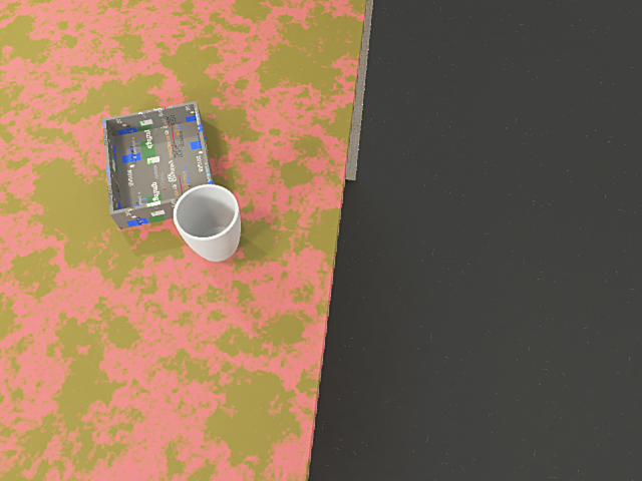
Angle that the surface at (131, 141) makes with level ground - 0°
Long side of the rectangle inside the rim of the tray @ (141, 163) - 16.4 cm
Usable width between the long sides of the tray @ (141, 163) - 13.4 cm
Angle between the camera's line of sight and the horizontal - 63°
